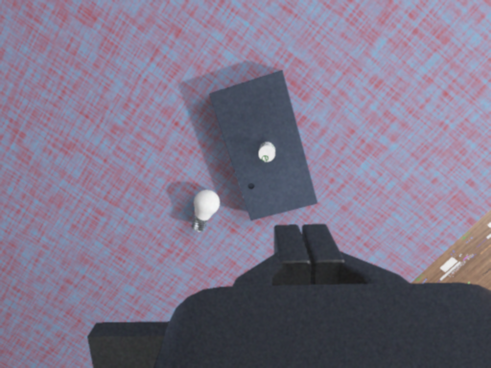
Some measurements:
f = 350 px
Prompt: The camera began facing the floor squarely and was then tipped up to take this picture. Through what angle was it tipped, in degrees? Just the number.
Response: 19

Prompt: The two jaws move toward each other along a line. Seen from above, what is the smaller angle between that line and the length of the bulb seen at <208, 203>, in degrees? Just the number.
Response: 68

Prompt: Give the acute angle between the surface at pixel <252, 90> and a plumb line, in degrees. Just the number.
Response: 90

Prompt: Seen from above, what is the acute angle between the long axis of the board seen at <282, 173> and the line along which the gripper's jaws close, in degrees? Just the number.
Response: 74

